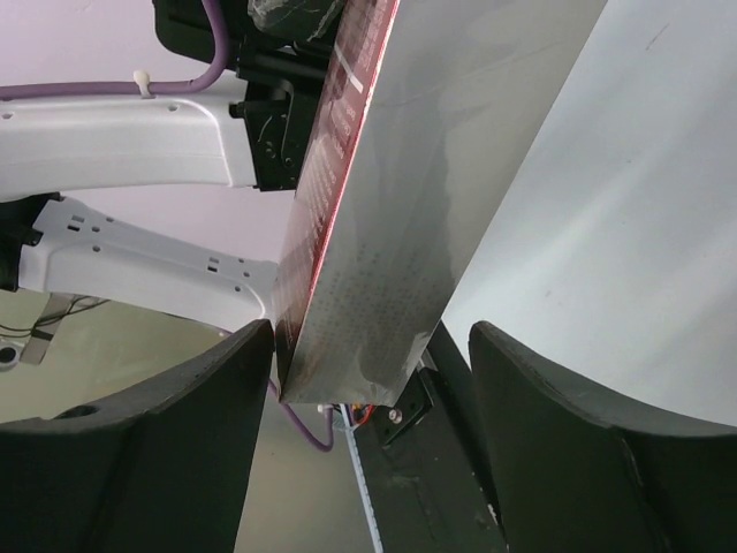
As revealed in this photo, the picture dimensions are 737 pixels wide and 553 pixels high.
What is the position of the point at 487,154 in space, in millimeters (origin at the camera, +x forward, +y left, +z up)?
(102, -26, 28)

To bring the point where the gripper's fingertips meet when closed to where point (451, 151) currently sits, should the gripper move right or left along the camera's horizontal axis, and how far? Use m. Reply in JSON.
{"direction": "right", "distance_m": 0.019}

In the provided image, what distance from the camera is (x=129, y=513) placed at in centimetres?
6.4

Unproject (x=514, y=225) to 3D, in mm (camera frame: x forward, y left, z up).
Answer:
(433, -135, 52)

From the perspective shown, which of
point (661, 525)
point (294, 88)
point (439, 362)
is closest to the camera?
point (661, 525)

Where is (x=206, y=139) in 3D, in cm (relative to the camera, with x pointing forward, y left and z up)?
(27.9, 10.4, 8.7)

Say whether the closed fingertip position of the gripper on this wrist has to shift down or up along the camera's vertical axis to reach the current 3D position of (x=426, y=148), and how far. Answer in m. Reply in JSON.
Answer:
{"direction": "up", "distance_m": 0.046}

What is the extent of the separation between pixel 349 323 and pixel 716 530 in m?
0.089

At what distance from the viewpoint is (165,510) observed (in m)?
0.073

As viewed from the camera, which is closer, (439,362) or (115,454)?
(115,454)

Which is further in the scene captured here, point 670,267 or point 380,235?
point 670,267

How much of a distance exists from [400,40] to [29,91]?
0.290 meters

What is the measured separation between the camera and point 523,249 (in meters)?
0.412

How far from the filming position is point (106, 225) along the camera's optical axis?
35.2 cm

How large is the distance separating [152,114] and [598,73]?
1.286 ft

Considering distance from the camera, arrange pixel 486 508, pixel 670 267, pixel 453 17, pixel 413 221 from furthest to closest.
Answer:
pixel 486 508 > pixel 670 267 > pixel 413 221 > pixel 453 17

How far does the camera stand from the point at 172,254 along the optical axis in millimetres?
370

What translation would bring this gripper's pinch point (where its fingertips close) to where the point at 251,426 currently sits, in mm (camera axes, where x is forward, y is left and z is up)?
(-29, 32, -23)

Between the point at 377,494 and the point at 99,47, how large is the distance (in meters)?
0.590

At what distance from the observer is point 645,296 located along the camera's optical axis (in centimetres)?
31.0

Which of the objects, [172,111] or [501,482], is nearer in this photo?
[501,482]

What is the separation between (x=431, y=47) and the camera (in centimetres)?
8.8

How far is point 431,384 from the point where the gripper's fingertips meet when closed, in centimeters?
29.3

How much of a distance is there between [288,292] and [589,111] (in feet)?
1.263

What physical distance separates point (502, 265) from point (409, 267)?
330mm

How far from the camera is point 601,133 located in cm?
39.4

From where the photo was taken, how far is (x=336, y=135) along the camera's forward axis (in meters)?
0.115
